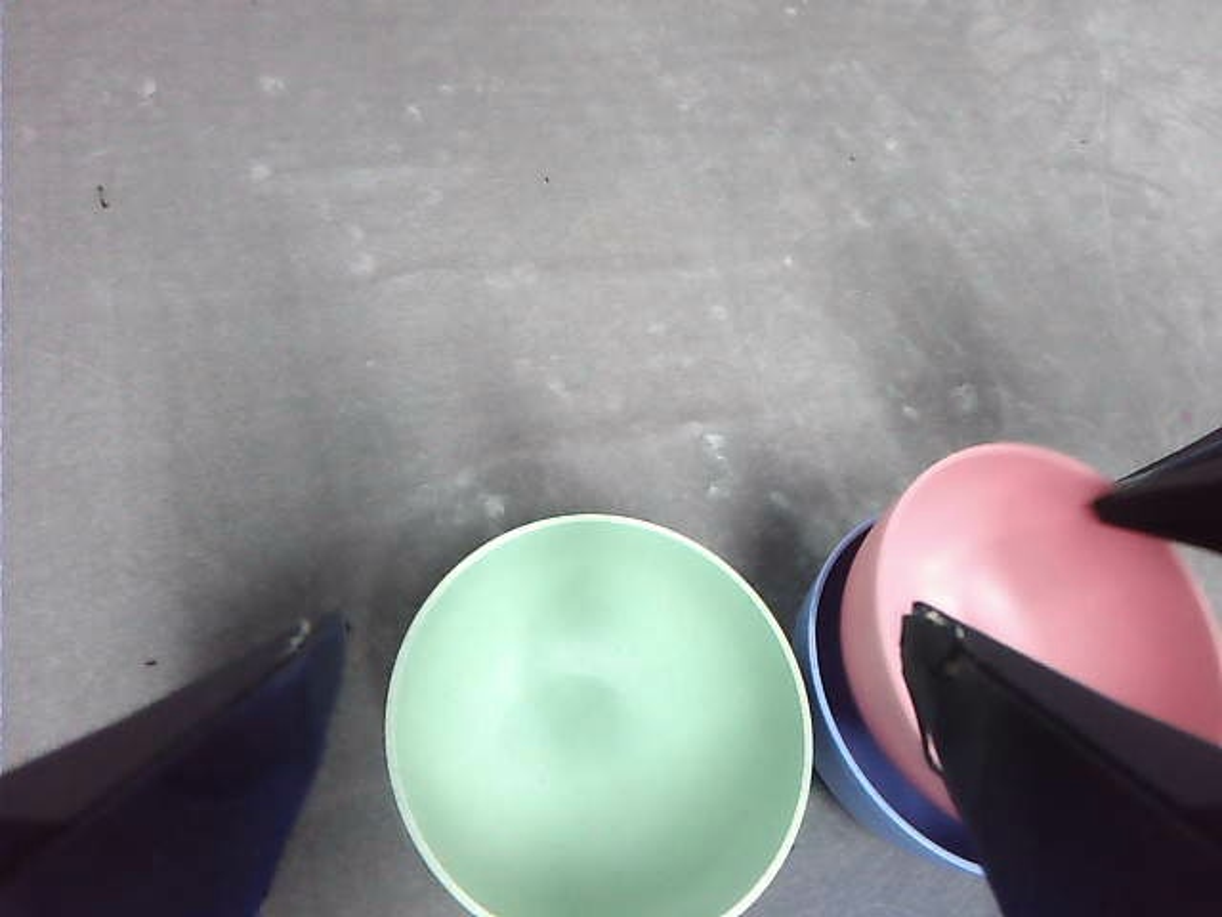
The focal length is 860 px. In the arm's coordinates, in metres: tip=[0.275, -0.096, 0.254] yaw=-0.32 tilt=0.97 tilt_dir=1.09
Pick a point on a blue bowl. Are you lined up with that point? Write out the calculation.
Blue bowl: pixel (854, 768)
Where the gripper would land, going straight down: (495, 864)
Gap right in the image ≈ 0.126 m
Gap up in the image ≈ 0.032 m
Image right, in the arm's axes = (cos(yaw), sin(yaw)) = (cos(-0.32), sin(-0.32)) = (0.949, -0.315)
Image up, in the arm's axes = (-sin(yaw), cos(yaw)) = (0.315, 0.949)
Move = gap right · image right + gap up · image up = 0.126 · (0.949, -0.315) + 0.032 · (0.315, 0.949) = (0.130, -0.009) m
Goal = tip + move = (0.275, -0.096) + (0.130, -0.009) = (0.405, -0.105) m
Distance to move = √(0.130² + (-0.009)²) = 0.130 m
Lined up (within 0.02 m)? 0.130 ≥ 0.02, so no
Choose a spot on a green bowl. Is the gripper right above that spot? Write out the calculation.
Green bowl: pixel (600, 717)
Where the gripper would land, going straight down: (495, 864)
Gap right in the image ≈ 0.043 m
Gap up in the image ≈ 0.065 m
Image right, in the arm's axes = (cos(yaw), sin(yaw)) = (cos(-0.32), sin(-0.32)) = (0.949, -0.315)
Image up, in the arm's axes = (-sin(yaw), cos(yaw)) = (0.315, 0.949)
Move = gap right · image right + gap up · image up = 0.043 · (0.949, -0.315) + 0.065 · (0.315, 0.949) = (0.061, 0.048) m
Goal = tip + move = (0.275, -0.096) + (0.061, 0.048) = (0.336, -0.048) m
Distance to move = √(0.061² + 0.048²) = 0.078 m
Lined up (within 0.02 m)? 0.078 ≥ 0.02, so no
